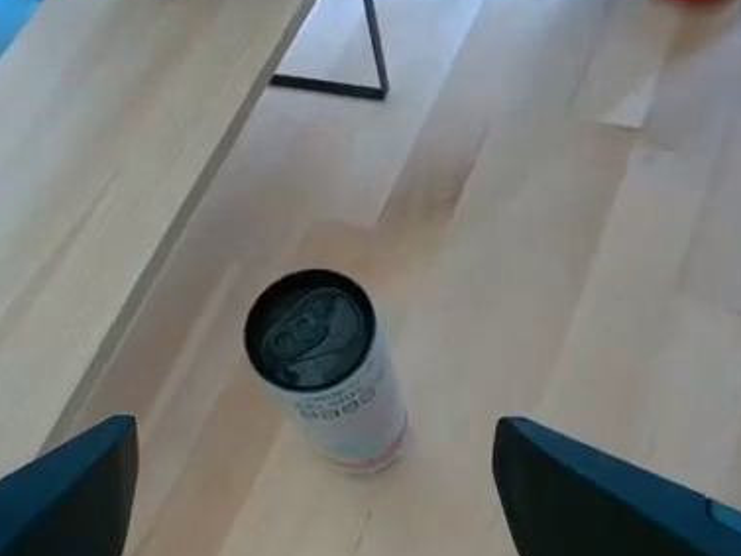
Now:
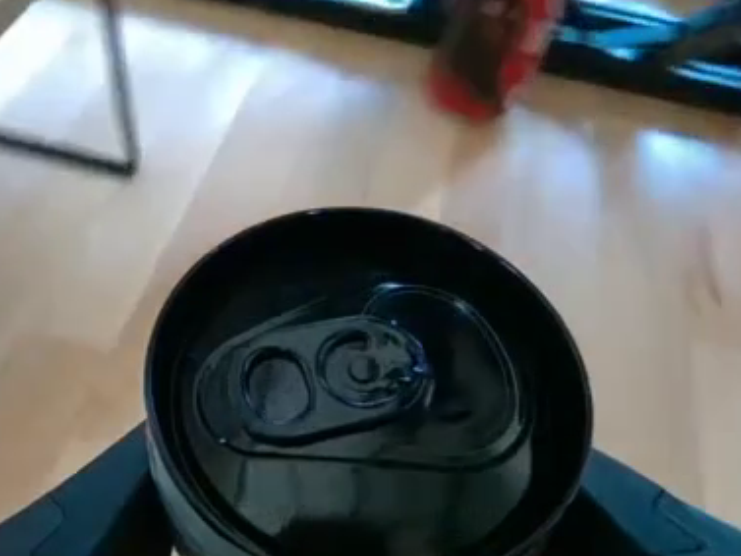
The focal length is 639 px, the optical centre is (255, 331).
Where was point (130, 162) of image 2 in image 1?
[382, 87]
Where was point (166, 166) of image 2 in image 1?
[410, 84]
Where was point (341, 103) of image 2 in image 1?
[563, 6]
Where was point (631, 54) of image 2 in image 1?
out of view
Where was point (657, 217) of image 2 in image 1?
out of view
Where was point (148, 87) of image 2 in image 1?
[394, 20]
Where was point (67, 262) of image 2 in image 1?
[339, 168]
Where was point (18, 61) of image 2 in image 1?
hidden
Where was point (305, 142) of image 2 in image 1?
[528, 49]
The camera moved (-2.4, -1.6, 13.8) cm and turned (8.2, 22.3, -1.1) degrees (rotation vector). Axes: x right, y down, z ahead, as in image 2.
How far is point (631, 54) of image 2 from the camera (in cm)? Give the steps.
Match in image 1: out of view, so can't triangulate
Estimated depth ≈ 42.9 cm
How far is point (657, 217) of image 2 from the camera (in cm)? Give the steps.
Match in image 1: out of view, so can't triangulate
Estimated depth ≈ 37.9 cm
